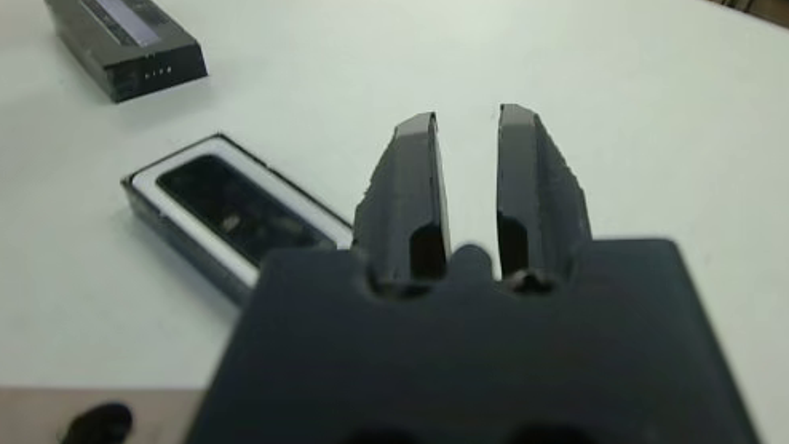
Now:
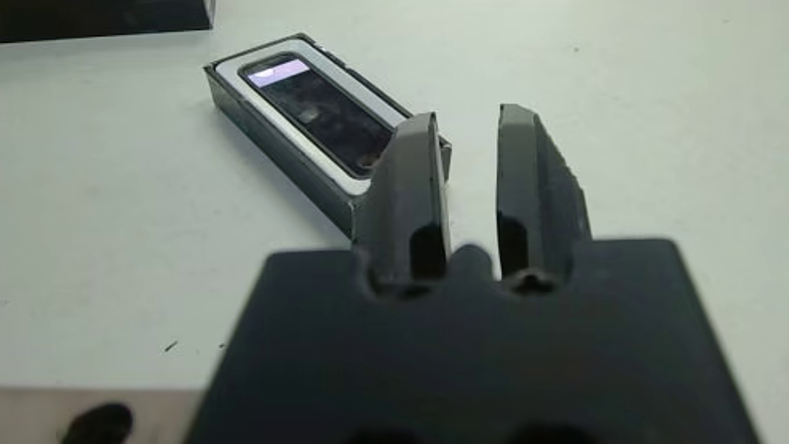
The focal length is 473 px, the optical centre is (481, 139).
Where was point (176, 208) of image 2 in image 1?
[99, 334]
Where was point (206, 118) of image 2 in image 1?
[125, 229]
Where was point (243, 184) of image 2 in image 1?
[167, 299]
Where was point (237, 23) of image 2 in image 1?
[153, 114]
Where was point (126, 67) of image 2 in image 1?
[36, 178]
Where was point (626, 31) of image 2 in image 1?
[539, 93]
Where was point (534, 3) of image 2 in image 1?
[453, 71]
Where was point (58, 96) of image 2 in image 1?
out of view
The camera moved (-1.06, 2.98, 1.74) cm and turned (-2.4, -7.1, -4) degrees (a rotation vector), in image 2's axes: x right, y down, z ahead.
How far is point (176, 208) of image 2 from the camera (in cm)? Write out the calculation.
Match in image 1: (99, 334)
Lens distortion: small
Corrected for the turn = (99, 334) rotated by (2.4, 7.1, 4) degrees = (182, 273)
Parallax in y = 273 - 208 = 65 px
Pixels from centre = 273 - 139 = 134 px
Depth = (focal length · move down - pixels from centre · move ahead) / parallax = (473 · 2.98 - 134 · 1.74) / 65 = (1409.54 - 233.16) / 65 = 1176.38 / 65 = 18.1 cm
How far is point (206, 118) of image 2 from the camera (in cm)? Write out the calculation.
Match in image 1: (125, 229)
Lens distortion: small
Corrected for the turn = (125, 229) rotated by (2.4, 7.1, 4) degrees = (207, 181)
Parallax in y = 181 - 118 = 63 px
Pixels from centre = 181 - 139 = 42 px
Depth = (focal length · move down - pixels from centre · move ahead) / parallax = (473 · 2.98 - 42 · 1.74) / 63 = (1409.54 - 73.08) / 63 = 1336.46 / 63 = 21.2 cm
